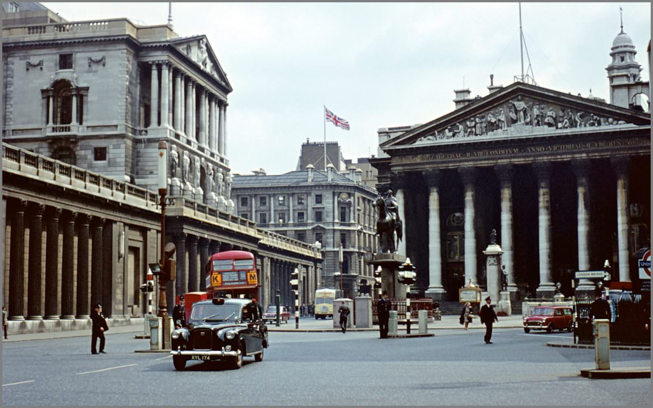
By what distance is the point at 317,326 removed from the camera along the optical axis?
189 feet

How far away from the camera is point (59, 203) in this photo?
55.1 metres

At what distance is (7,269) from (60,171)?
835cm

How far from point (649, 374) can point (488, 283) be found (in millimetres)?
50914

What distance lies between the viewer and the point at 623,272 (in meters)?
79.4

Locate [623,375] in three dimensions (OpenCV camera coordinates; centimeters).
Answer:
(602, 348, 1920)

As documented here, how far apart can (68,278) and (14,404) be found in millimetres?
43690

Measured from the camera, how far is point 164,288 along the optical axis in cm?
3091

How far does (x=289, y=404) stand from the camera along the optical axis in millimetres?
14539

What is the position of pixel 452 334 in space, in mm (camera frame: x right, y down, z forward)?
(5937, 6142, 44625)

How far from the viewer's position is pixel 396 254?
4819 centimetres

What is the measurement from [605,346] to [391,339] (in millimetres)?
18977

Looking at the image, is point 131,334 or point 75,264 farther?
point 75,264

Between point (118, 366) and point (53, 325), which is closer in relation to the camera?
point (118, 366)

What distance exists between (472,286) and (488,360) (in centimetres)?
3955

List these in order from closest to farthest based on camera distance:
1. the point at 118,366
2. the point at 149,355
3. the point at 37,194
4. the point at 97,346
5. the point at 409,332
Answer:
1. the point at 118,366
2. the point at 149,355
3. the point at 97,346
4. the point at 409,332
5. the point at 37,194

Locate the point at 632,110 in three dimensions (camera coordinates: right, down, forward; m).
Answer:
(25.58, -7.80, 79.12)

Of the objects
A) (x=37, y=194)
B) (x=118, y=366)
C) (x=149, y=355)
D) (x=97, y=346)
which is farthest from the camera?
(x=37, y=194)

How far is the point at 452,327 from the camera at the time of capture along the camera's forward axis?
5391 centimetres

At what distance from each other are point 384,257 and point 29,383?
99.0 ft

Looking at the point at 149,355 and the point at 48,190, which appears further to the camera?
the point at 48,190

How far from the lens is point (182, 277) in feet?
248

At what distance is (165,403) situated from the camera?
48.6 ft
